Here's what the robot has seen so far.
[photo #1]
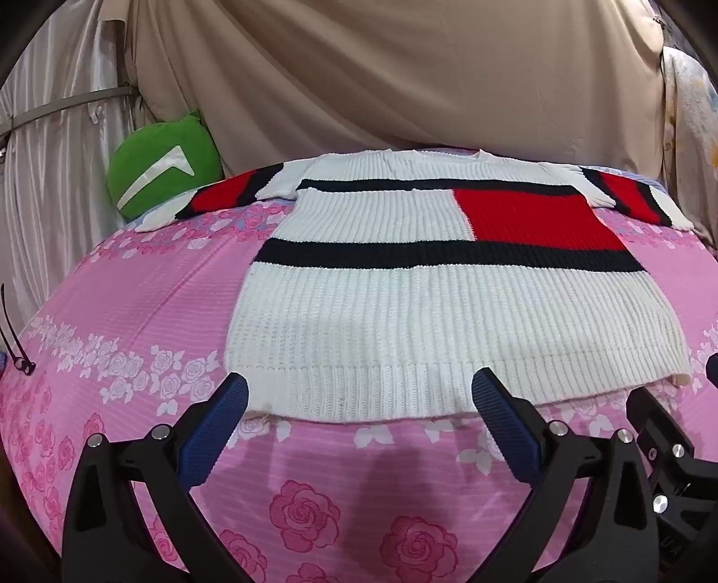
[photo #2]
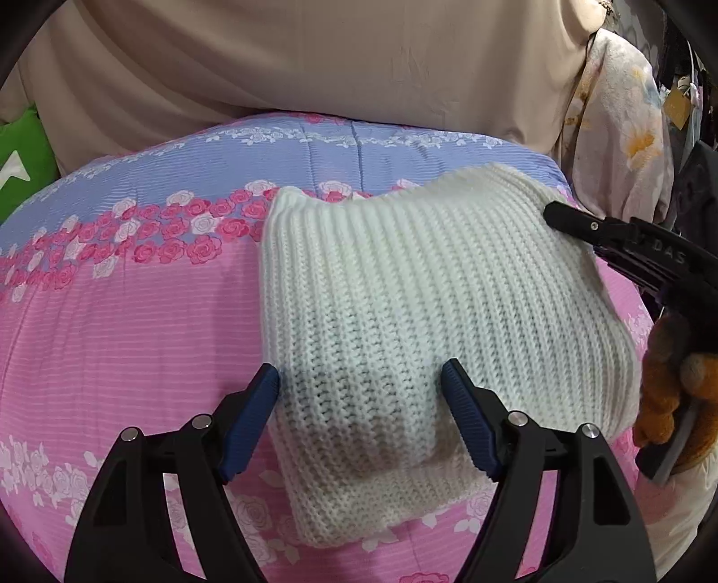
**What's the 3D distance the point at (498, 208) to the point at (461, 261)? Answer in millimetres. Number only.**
61

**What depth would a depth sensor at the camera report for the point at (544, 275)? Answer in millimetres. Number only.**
136

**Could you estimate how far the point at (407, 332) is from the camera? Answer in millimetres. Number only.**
128

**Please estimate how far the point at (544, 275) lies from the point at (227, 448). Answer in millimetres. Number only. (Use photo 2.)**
172

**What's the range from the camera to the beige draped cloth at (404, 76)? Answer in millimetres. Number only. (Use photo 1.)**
392

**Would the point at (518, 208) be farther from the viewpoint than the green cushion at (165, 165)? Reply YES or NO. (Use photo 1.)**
NO

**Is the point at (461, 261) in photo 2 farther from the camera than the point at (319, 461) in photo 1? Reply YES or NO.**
YES

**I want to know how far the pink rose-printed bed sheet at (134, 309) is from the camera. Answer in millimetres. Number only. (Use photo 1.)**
241

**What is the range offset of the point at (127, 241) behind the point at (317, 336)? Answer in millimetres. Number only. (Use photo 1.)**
236

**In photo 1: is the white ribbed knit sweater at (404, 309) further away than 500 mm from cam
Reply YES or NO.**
NO

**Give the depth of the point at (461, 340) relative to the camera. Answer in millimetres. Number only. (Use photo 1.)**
170

